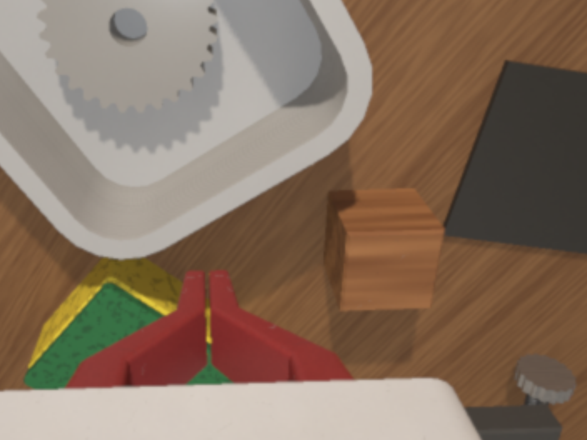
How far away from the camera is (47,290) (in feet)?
0.79

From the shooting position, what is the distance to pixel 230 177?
18.7 cm

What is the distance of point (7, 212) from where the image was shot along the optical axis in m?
0.22

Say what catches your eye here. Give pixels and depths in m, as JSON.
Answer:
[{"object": "block", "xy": [381, 249], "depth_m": 0.212}, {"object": "tile", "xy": [562, 157], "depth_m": 0.241}, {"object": "gear", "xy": [99, 35], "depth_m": 0.177}]

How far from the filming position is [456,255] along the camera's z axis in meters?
0.26

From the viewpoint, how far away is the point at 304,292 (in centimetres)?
26.1

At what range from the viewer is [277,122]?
0.666 ft

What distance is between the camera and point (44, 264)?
23.5 centimetres
